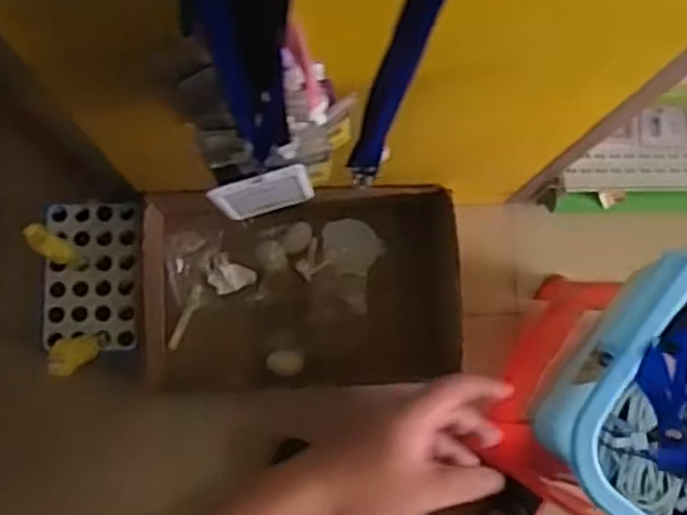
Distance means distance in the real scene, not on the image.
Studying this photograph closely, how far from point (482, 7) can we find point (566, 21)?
4.52 inches

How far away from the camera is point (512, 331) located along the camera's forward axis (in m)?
1.433

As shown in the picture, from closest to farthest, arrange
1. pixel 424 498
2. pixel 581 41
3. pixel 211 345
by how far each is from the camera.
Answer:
pixel 424 498 < pixel 581 41 < pixel 211 345

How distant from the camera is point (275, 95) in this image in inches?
21.17

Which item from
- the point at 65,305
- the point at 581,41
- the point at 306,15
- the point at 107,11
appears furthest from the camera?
the point at 65,305

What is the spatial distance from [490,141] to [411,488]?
82.1cm

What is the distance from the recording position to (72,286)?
1.257 m

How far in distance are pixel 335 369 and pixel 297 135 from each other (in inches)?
30.36

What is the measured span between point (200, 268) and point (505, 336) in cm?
57.3

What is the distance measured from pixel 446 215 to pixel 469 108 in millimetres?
193

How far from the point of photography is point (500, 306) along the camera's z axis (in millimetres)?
1433

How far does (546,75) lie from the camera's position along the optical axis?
1096 mm

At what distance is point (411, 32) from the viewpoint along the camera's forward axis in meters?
0.436

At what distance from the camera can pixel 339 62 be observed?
693 millimetres

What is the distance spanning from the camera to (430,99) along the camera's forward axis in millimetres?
1152

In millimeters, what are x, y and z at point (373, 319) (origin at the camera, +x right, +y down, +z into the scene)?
(53, 110, 1356)

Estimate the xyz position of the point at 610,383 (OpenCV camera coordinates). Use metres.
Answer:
(0.233, 0.110, 0.672)

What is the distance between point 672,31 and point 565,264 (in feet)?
1.706

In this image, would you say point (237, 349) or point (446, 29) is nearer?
point (446, 29)

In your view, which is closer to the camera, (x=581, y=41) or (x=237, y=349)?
(x=581, y=41)

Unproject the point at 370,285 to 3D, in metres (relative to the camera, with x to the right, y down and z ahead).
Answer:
(0.048, 0.049, 1.373)

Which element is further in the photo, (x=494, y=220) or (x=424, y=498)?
(x=494, y=220)

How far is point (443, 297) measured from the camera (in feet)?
4.242
